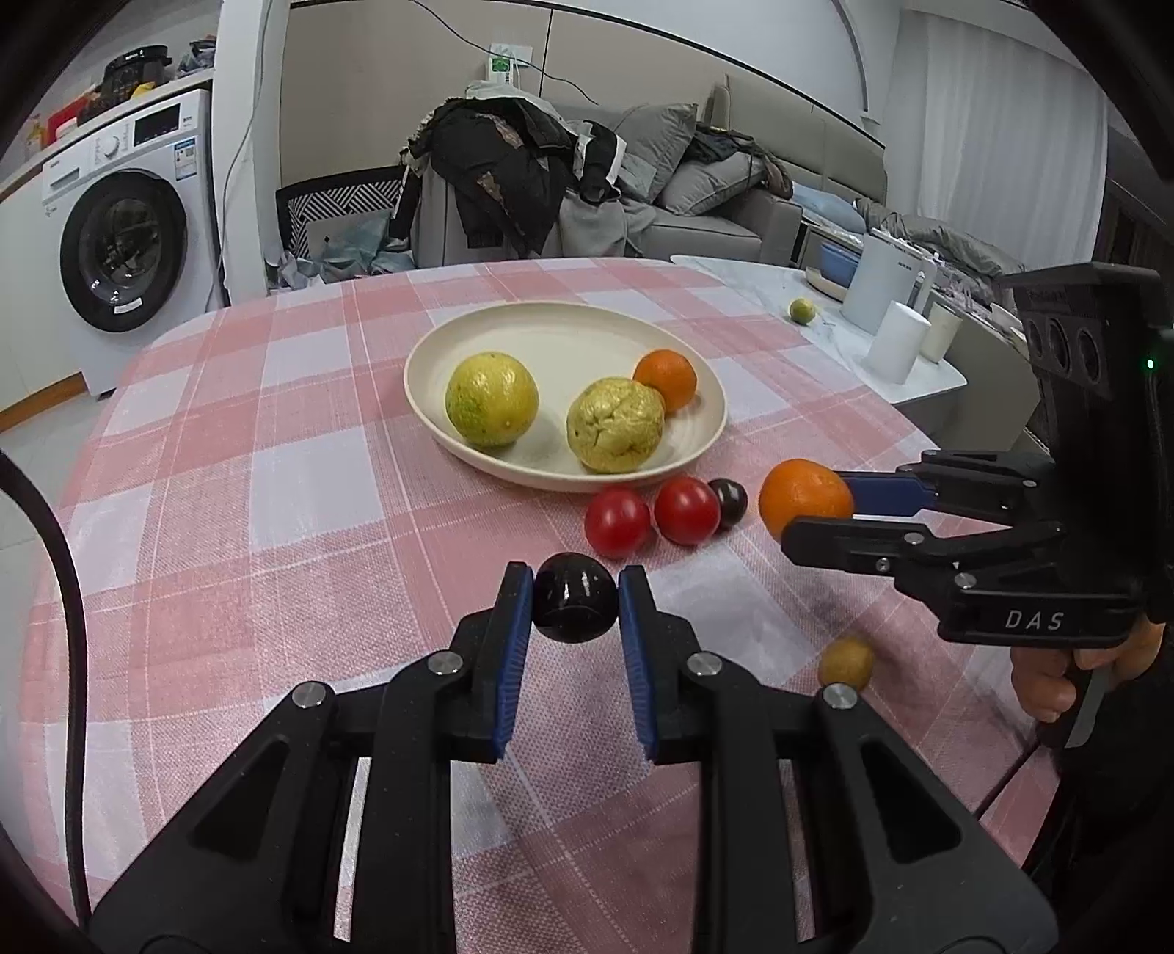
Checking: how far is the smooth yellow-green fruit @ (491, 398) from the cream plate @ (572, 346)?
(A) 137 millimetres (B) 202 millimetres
A
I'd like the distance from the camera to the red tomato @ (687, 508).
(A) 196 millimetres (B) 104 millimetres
A
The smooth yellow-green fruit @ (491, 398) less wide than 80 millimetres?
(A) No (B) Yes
B
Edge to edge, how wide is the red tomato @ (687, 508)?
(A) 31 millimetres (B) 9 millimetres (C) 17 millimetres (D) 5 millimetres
A
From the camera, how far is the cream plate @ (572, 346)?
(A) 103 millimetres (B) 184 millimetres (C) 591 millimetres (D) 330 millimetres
D
